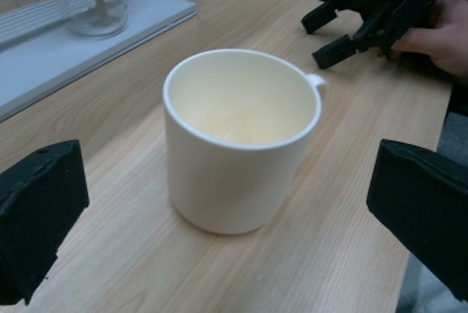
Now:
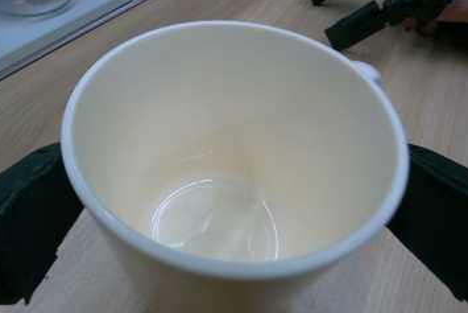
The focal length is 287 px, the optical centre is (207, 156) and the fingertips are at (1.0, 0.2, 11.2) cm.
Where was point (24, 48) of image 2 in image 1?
[89, 60]
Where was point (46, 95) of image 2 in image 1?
[108, 92]
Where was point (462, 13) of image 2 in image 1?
[411, 46]
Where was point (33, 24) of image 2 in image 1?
[98, 42]
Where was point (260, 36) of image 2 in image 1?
[257, 57]
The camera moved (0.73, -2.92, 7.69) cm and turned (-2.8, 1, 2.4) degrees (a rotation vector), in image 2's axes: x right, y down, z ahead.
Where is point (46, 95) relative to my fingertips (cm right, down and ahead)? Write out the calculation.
Same point in image 1: (108, 92)
Lens distortion: small
Corrected for the turn = (108, 92) rotated by (2.8, -1, -2.4) degrees = (98, 81)
Disparity in x = 98 - 46 = 52 px
Pixels from centre = 98 - 207 = -109 px
Depth = (focal length * move right - pixels from centre * move ahead) / disparity = (287 * 0.73 - (-109) * 7.69) / 52 = (209.51 - (-838.21)) / 52 = 1047.72 / 52 = 20.1 cm
Right of the camera = (x - centre x) * depth / focal length = (46 - 207) * 20.1 / 287 = -11.3 cm
Down from the camera = (y - centre y) * depth / focal length = (95 - 156) * 20.1 / 287 = -4.3 cm
From the fingertips = (right, down, depth) - fingertips = (-11.3, -4.3, 20.1) - (1.0, 0.2, 11.2) = (-12.3, -4.5, 8.9) cm
Between the fingers? no
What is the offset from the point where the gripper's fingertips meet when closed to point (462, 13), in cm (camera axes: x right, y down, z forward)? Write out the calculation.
Same point in image 1: (411, 46)
Lens distortion: small
Corrected for the turn = (411, 46) rotated by (2.8, -1, -2.4) degrees = (403, 23)
Disparity in x = 403 - 462 = -59 px
Pixels from centre = 403 - 207 = 196 px
Depth = (focal length * move right - pixels from centre * move ahead) / disparity = (287 * 0.73 - 196 * 7.69) / (-59) = (209.51 - 1507.24) / (-59) = -1297.73 / (-59) = 22.0 cm
Right of the camera ≈ 19.7 cm
Down from the camera ≈ -11.0 cm
From the fingertips = (right, down, depth) - fingertips = (19.7, -11.0, 22.0) - (1.0, 0.2, 11.2) = (18.7, -11.2, 10.8) cm
Between the fingers? no
